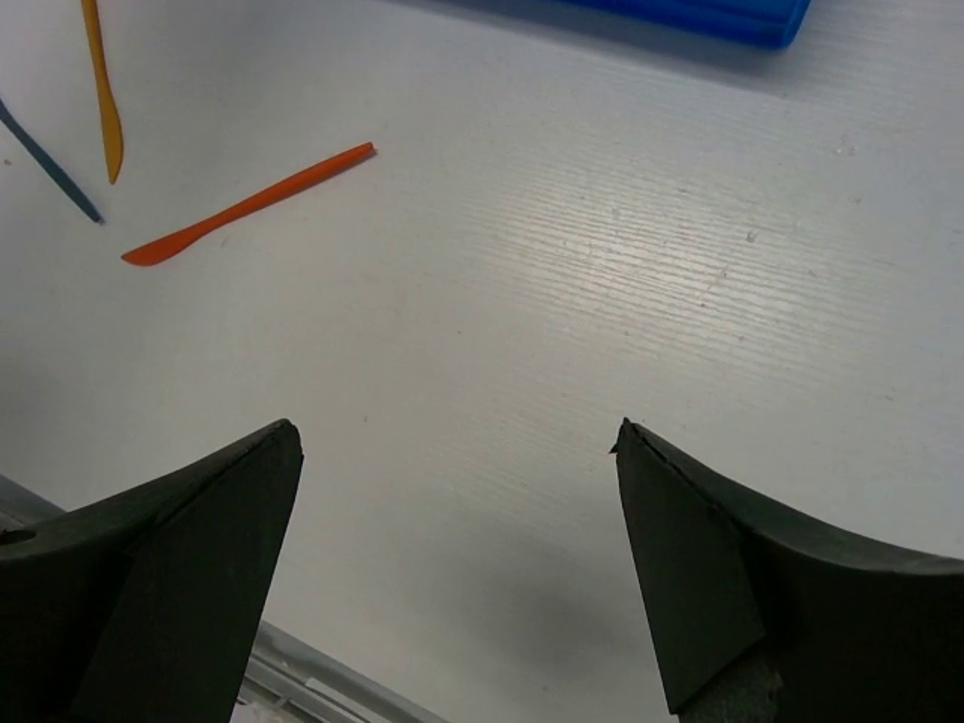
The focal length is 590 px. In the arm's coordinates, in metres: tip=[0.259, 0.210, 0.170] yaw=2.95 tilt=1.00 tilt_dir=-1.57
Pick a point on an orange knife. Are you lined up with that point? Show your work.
Orange knife: pixel (249, 204)
Spot straight below the gripper: (559, 428)
Offset right in the picture ≈ -0.186 m
Offset up in the picture ≈ 0.133 m
Picture right, in the arm's axes = (cos(yaw), sin(yaw)) = (cos(2.95), sin(2.95)) = (-0.982, 0.190)
Picture up, in the arm's axes = (-sin(yaw), cos(yaw)) = (-0.190, -0.982)
Move = offset right × picture right + offset up × picture up = -0.186 × (-0.982, 0.190) + 0.133 × (-0.190, -0.982) = (0.157, -0.166) m
Goal = tip + move = (0.259, 0.210) + (0.157, -0.166) = (0.416, 0.044) m
Length of the move = √(0.157² + (-0.166)²) = 0.228 m
Lined up (within 0.02 m)? 0.228 ≥ 0.02, so no
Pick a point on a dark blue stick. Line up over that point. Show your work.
Dark blue stick: pixel (45, 158)
Spot straight below the gripper: (559, 428)
Offset right in the picture ≈ -0.352 m
Offset up in the picture ≈ 0.182 m
Picture right, in the arm's axes = (cos(yaw), sin(yaw)) = (cos(2.95), sin(2.95)) = (-0.982, 0.190)
Picture up, in the arm's axes = (-sin(yaw), cos(yaw)) = (-0.190, -0.982)
Move = offset right × picture right + offset up × picture up = -0.352 × (-0.982, 0.190) + 0.182 × (-0.190, -0.982) = (0.311, -0.246) m
Goal = tip + move = (0.259, 0.210) + (0.311, -0.246) = (0.570, -0.036) m
Length of the move = √(0.311² + (-0.246)²) = 0.397 m
Lined up already (within 0.02 m)? 0.397 ≥ 0.02, so no
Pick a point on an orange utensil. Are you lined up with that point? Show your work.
Orange utensil: pixel (104, 91)
Spot straight below the gripper: (559, 428)
Offset right in the picture ≈ -0.301 m
Offset up in the picture ≈ 0.222 m
Picture right, in the arm's axes = (cos(yaw), sin(yaw)) = (cos(2.95), sin(2.95)) = (-0.982, 0.190)
Picture up, in the arm's axes = (-sin(yaw), cos(yaw)) = (-0.190, -0.982)
Move = offset right × picture right + offset up × picture up = -0.301 × (-0.982, 0.190) + 0.222 × (-0.190, -0.982) = (0.253, -0.275) m
Goal = tip + move = (0.259, 0.210) + (0.253, -0.275) = (0.512, -0.065) m
Length of the move = √(0.253² + (-0.275)²) = 0.374 m
Lined up (within 0.02 m)? 0.374 ≥ 0.02, so no
